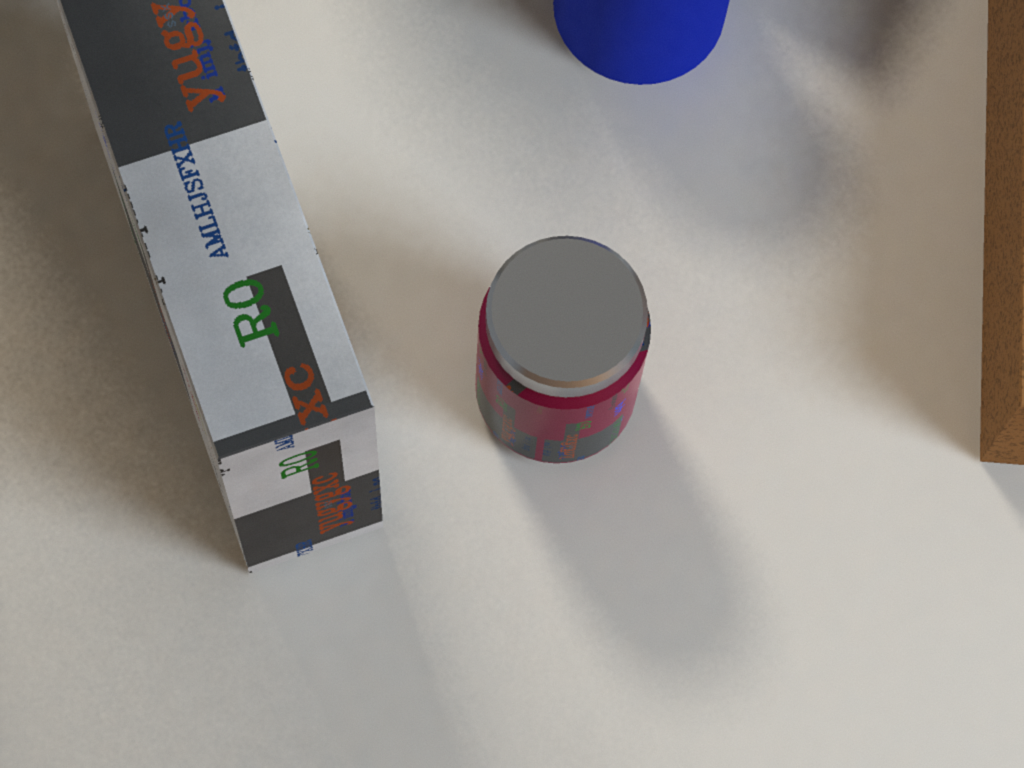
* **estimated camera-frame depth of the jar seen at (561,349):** 950 mm.
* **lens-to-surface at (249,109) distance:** 907 mm.
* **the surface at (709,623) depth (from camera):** 1020 mm.
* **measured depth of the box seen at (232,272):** 888 mm.
